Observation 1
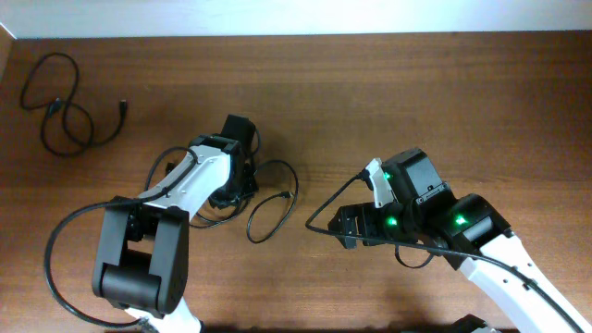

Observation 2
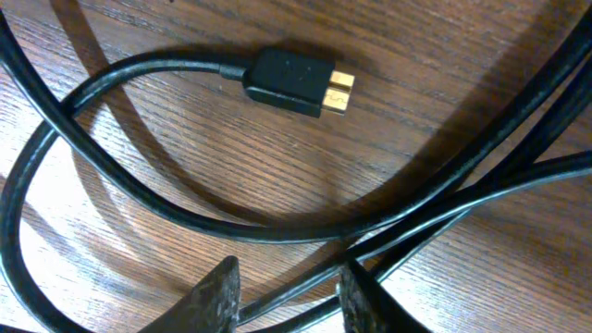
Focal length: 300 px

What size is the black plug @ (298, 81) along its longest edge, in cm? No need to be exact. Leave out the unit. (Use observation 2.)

3

